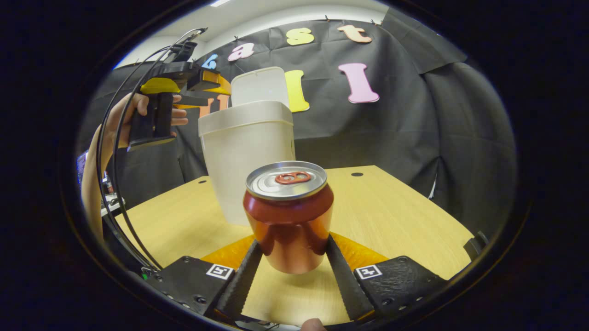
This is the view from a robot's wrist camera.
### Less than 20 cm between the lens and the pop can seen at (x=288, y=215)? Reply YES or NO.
YES

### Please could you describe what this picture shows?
A fisheye view shows a reddish drink can between gripper jaws above a wooden table, with a white lidded container, a hand holding another device, and colourful letters on a black backdrop.

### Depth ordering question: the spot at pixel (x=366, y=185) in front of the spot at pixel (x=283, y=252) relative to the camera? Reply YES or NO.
NO

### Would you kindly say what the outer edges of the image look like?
Dark, with a rounded fisheye border

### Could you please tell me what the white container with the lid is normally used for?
Holding rubbish or other items

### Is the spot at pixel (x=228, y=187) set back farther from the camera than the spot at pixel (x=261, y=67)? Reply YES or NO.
NO

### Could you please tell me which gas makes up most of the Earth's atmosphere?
Nitrogen

